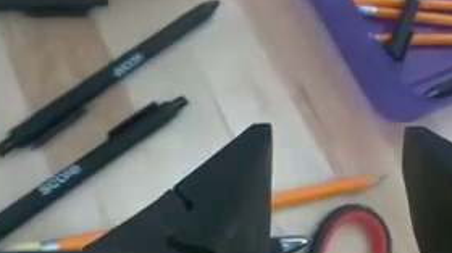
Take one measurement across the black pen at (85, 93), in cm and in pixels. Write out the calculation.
Real size ~ 14.0 cm
Edge pixels: (1, 155), (214, 0)
Size in the image = sqrt((214 - 1)**2 + (155 - 0)**2) = 263 px
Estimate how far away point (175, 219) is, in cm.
6.6
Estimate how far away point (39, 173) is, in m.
0.236
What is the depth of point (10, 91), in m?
0.251
